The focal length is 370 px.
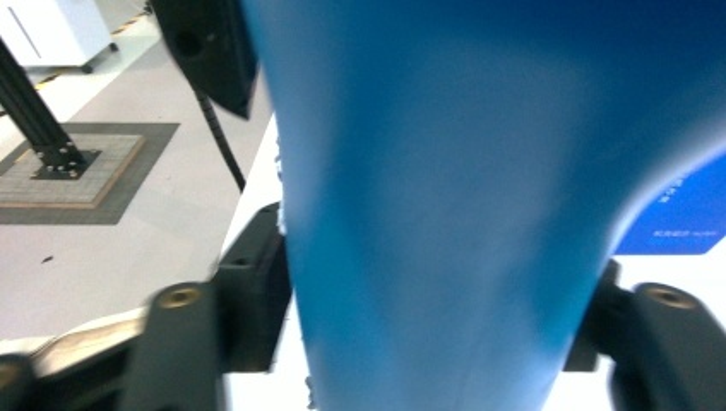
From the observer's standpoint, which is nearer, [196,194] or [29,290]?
[29,290]

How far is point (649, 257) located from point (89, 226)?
5.258 feet

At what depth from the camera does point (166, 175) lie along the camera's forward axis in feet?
5.078

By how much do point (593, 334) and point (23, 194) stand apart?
1928 mm

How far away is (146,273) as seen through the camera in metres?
1.225

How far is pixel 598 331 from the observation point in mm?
71

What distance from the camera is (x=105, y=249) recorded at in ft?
4.189

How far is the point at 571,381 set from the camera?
228 mm

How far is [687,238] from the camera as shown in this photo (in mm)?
280

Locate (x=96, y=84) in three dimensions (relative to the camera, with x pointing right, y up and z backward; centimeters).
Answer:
(-146.2, 66.2, -203.1)

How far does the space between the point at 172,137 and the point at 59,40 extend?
1051mm

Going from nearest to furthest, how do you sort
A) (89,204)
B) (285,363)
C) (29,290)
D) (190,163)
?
1. (285,363)
2. (29,290)
3. (89,204)
4. (190,163)

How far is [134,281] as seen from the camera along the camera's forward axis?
120.0 cm

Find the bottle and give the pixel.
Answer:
[446,172]

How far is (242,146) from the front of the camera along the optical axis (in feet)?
5.107

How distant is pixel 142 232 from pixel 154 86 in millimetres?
1093

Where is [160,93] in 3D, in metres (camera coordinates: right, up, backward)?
(-1.096, 0.605, -2.004)
